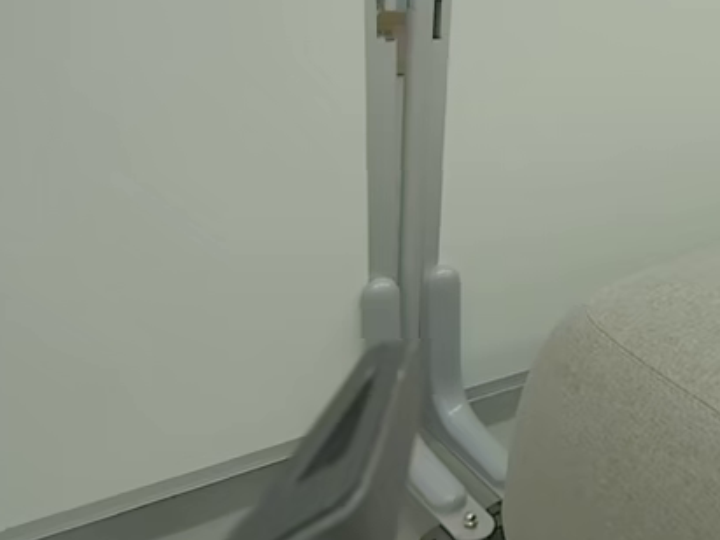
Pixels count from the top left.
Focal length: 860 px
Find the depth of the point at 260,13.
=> 71.2 cm
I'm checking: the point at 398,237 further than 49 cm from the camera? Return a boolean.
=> True
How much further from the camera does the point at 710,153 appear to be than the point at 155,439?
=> 17.4 cm
